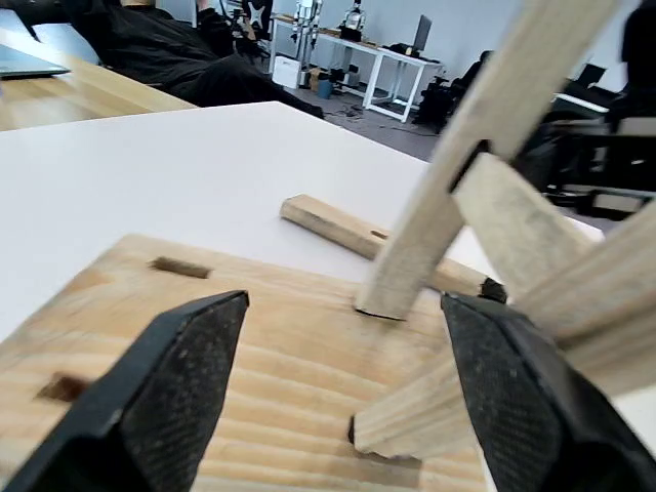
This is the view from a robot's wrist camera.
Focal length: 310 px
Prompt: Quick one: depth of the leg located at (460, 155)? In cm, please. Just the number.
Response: 16.5

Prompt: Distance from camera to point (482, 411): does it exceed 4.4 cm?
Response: yep

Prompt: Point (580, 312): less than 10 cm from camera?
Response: yep

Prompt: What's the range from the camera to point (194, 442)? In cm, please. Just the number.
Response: 6.7

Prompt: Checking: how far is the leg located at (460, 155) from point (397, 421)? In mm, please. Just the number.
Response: 134

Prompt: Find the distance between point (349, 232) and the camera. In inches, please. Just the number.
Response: 11.6

